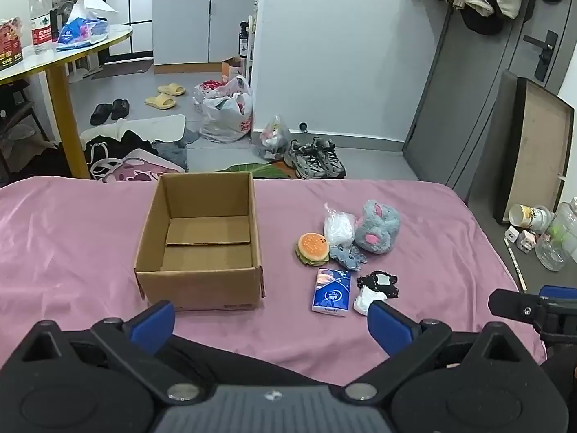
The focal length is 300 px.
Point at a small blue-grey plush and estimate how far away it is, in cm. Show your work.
Position in the image: (346, 256)
Endpoints: (334, 245), (361, 266)
Size in pixels = √((361 − 334)² + (266 − 245)²) = 34 px
True size ≈ 5.7 cm
Distance = focal length × true size ÷ size in pixels = 300 × 5.7 ÷ 34 = 50.3 cm
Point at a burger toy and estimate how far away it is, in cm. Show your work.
Position in the image: (312, 248)
Endpoints: (311, 232), (312, 266)
Size in pixels = √((312 − 311)² + (266 − 232)²) = 34 px
True size ≈ 5.7 cm
Distance = focal length × true size ÷ size in pixels = 300 × 5.7 ÷ 34 = 50.3 cm
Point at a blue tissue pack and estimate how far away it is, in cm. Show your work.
Position in the image: (332, 292)
Endpoints: (314, 289), (349, 294)
Size in pixels = √((349 − 314)² + (294 − 289)²) = 35 px
True size ≈ 5.3 cm
Distance = focal length × true size ÷ size in pixels = 300 × 5.3 ÷ 35 = 45.4 cm
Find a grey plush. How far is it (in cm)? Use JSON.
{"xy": [377, 226], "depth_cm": 47.8}
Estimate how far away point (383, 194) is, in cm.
62.3
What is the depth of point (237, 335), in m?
0.38
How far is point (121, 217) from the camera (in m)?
0.52
